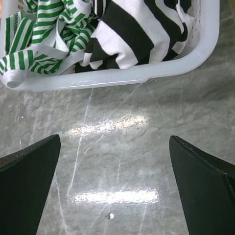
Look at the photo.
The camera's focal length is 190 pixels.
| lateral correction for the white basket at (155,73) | Right |
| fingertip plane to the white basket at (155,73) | 6.2 centimeters |
